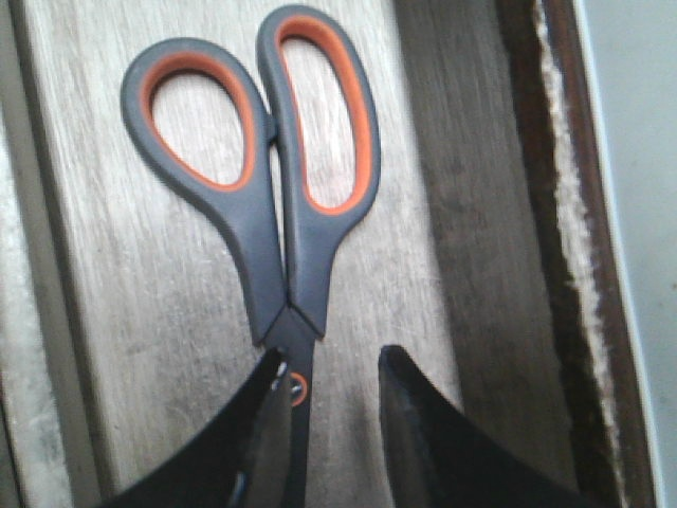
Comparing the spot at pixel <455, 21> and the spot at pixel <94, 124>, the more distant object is the spot at pixel <455, 21>.
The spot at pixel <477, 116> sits 19.6 cm from the camera.
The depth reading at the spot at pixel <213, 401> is 16.0 cm.
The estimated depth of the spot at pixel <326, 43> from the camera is 17.3 cm.
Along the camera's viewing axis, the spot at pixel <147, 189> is 15.8 cm out.
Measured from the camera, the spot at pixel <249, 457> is 7.3 cm away.
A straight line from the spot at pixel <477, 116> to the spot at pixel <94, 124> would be 13.2 cm long.
